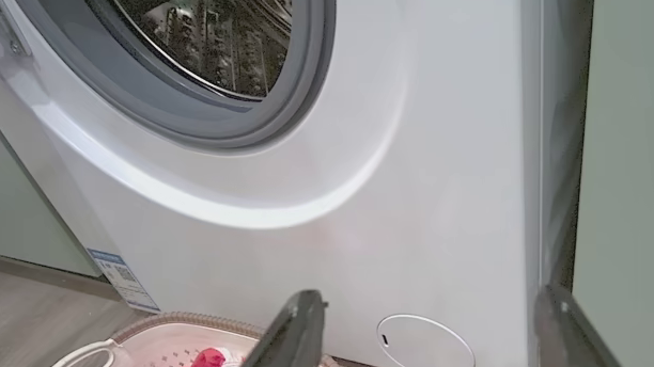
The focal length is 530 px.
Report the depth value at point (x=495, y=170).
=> 37.4 cm, roughly.
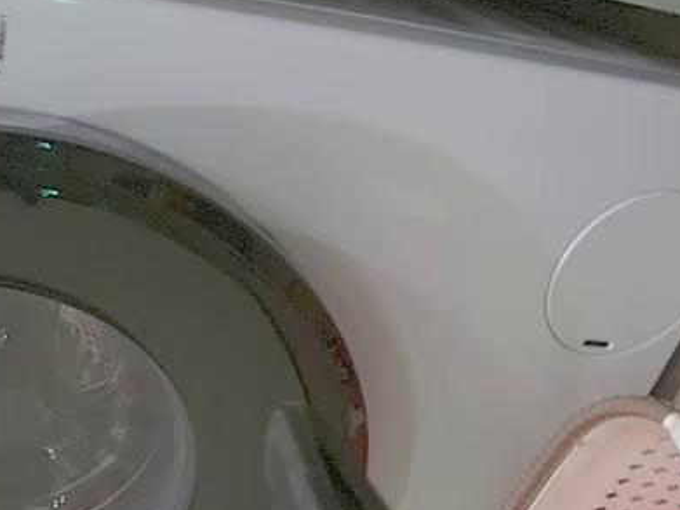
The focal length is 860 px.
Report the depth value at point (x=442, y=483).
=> 65.0 cm, roughly.
